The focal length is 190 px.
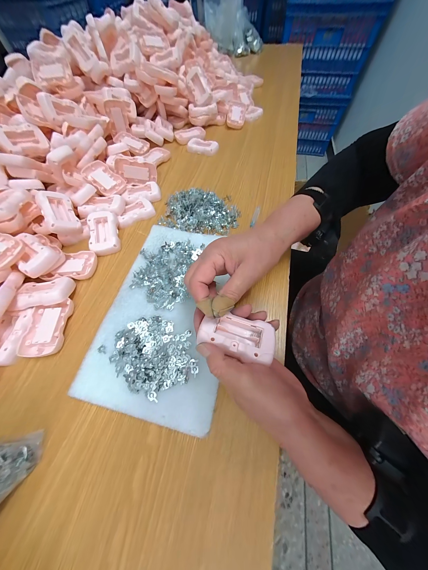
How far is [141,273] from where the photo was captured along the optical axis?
1.061 ft

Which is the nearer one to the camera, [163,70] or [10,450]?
[10,450]

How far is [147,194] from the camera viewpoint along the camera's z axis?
0.425 meters

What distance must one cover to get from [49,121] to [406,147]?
2.173ft

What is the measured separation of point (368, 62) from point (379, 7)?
30.1 cm

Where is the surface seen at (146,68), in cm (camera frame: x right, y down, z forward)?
(-18.0, -58.1, 50.5)

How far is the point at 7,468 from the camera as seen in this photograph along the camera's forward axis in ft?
0.624

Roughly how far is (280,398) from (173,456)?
15.0 cm

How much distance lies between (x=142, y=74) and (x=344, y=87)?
69.87 inches

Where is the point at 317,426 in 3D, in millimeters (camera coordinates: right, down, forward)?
(99, 135, 179)

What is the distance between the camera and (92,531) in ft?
0.618

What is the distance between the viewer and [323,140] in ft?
5.815

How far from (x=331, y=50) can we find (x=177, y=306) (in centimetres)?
207.4

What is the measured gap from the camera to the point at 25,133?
0.399 m

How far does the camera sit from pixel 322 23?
1.175 metres

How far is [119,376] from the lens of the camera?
9.75 inches

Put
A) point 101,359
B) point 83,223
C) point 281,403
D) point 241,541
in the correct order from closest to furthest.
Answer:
point 281,403 → point 241,541 → point 101,359 → point 83,223

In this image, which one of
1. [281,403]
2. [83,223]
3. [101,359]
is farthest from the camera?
[83,223]

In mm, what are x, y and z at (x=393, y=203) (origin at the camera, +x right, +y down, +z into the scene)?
(228, -104, 240)

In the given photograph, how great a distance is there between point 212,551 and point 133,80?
2.999 ft

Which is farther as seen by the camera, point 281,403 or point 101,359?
point 101,359

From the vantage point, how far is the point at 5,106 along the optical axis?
0.398m
